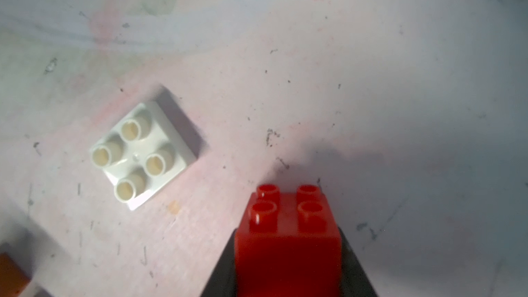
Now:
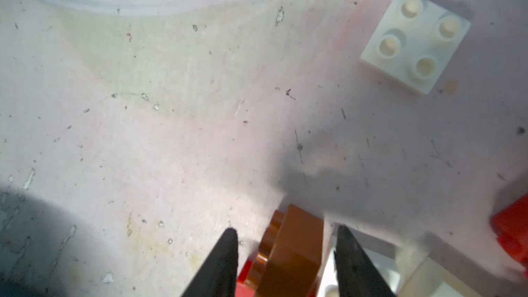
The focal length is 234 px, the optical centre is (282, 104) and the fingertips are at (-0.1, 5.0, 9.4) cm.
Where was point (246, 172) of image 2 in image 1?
out of view
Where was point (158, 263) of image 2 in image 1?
out of view
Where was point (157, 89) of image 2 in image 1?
out of view
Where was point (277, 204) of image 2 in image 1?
out of view
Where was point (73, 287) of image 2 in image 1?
out of view
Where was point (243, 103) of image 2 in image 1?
out of view
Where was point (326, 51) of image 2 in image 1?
[82, 123]
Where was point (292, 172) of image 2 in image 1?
[17, 223]
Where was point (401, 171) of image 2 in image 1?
[111, 264]
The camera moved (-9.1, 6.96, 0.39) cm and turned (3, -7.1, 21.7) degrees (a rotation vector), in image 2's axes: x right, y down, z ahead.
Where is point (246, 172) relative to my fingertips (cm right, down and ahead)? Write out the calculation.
In image 1: out of view, so can't triangulate
Depth by eye ≈ 12.5 cm
Right of the camera ≈ -1.9 cm
Down from the camera ≈ 3.4 cm
From the fingertips = (right, down, depth) − fingertips = (-1.9, 3.4, 12.5) − (-0.1, 5.0, 9.4) = (-1.8, -1.6, 3.1) cm
Between the fingers? no
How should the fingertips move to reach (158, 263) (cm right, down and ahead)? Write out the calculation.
In image 1: out of view, so can't triangulate
Depth by eye ≈ 13.9 cm
Right of the camera ≈ -7.4 cm
Down from the camera ≈ 8.9 cm
From the fingertips = (right, down, depth) − fingertips = (-7.4, 8.9, 13.9) − (-0.1, 5.0, 9.4) = (-7.3, 3.9, 4.5) cm
Between the fingers? no
